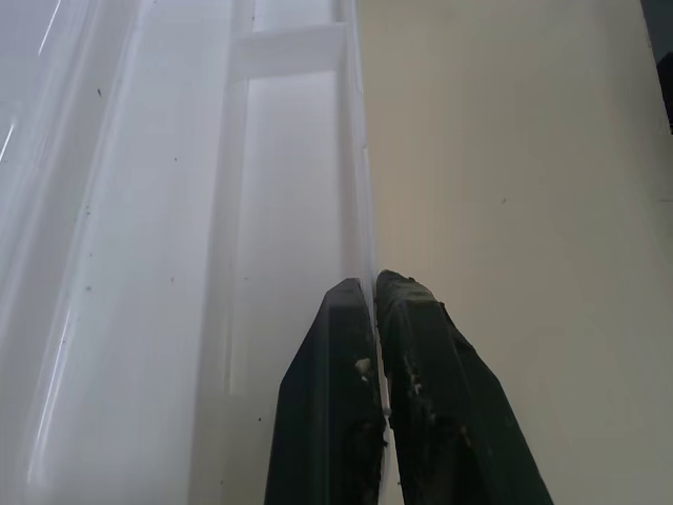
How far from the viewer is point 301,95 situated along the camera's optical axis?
0.485 ft

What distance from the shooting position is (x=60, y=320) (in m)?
0.113

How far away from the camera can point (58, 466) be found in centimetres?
10.1

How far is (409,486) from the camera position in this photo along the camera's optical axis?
67mm

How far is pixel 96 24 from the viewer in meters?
0.145

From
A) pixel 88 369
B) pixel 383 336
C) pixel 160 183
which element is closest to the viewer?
pixel 383 336

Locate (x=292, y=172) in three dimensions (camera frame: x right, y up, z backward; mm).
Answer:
(-14, 27, -135)

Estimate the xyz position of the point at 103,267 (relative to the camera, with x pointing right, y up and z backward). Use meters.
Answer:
(-0.067, -0.003, -0.119)

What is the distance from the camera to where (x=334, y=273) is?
0.396ft

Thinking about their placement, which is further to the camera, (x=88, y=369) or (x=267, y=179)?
(x=267, y=179)

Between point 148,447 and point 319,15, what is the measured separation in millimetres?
158

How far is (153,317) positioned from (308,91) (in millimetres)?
93

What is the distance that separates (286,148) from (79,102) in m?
0.069

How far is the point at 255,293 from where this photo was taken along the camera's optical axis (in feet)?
0.390

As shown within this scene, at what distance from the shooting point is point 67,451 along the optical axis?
0.102m

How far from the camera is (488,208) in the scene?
156 millimetres

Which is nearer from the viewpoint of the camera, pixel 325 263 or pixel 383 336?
pixel 383 336

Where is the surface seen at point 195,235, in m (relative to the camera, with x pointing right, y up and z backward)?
(-0.042, 0.006, -0.125)

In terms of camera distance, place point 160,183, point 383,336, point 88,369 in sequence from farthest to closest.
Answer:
point 160,183
point 88,369
point 383,336

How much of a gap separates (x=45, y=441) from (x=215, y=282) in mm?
57

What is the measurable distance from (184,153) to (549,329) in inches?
5.29

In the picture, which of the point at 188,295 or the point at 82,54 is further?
the point at 82,54

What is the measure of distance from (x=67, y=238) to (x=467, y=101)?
159mm
